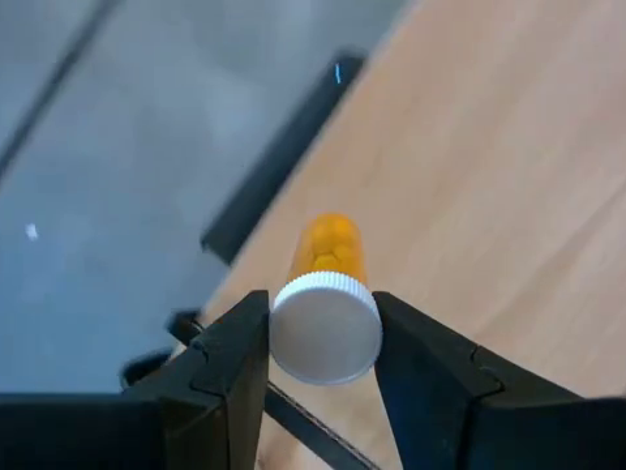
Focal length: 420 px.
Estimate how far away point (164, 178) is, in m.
1.407
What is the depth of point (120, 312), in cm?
140.0
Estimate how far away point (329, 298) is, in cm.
9.2
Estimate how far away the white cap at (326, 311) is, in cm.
9.4
